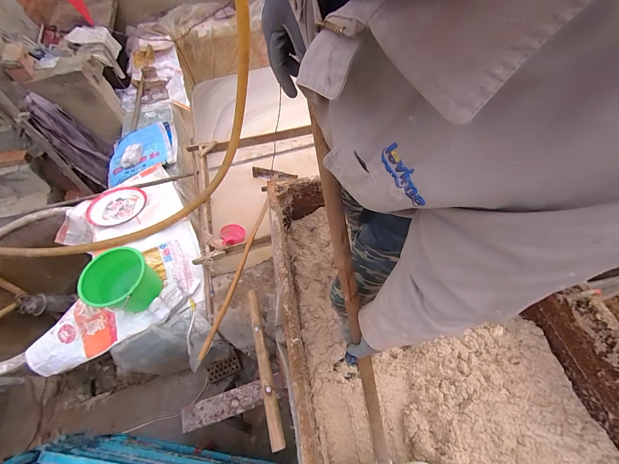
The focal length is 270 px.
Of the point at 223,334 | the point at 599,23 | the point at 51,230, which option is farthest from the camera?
the point at 51,230

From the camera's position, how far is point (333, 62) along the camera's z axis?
161mm

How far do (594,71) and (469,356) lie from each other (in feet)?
3.81

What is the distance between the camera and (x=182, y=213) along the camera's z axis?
5.932 feet

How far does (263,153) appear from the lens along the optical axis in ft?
7.25

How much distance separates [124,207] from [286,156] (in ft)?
4.09

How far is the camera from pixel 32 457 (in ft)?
3.46

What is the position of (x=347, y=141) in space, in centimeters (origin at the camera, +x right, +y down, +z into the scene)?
(3.3, -8.0, 23.7)

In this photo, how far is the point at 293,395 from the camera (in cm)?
76.7

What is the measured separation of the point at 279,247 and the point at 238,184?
1203 mm

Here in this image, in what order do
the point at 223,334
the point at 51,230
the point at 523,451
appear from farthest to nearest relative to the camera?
the point at 51,230
the point at 223,334
the point at 523,451

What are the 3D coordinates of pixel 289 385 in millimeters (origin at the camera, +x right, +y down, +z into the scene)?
(-59, 454, 790)

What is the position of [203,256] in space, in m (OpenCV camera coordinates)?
(-0.641, 0.149, 1.619)

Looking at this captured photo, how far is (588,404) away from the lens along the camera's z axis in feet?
3.13

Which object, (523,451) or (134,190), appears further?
(134,190)

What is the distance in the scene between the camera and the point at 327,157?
0.27 meters

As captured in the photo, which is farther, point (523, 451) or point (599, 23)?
point (523, 451)

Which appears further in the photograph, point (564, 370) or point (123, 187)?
point (123, 187)

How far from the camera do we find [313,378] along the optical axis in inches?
39.14

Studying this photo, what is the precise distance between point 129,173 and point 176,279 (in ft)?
3.80

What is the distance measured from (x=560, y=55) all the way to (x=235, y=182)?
2080 millimetres

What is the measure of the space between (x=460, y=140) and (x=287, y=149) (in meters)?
2.18

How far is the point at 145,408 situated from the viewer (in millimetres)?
1944
